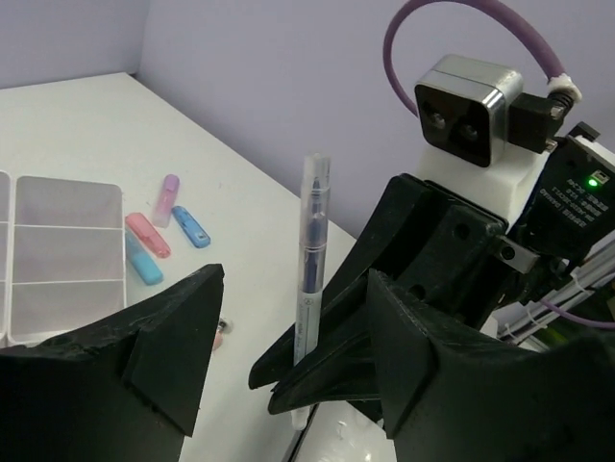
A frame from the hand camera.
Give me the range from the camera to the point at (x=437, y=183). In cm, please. 19.6 centimetres.
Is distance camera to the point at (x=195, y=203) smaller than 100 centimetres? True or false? True.
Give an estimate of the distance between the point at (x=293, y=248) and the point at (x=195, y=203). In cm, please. 18.6 centimetres.
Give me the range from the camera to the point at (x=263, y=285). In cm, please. 58.6 centimetres.
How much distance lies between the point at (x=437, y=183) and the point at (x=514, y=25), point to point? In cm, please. 8.0 centimetres.
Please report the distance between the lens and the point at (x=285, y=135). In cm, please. 78.7 centimetres.
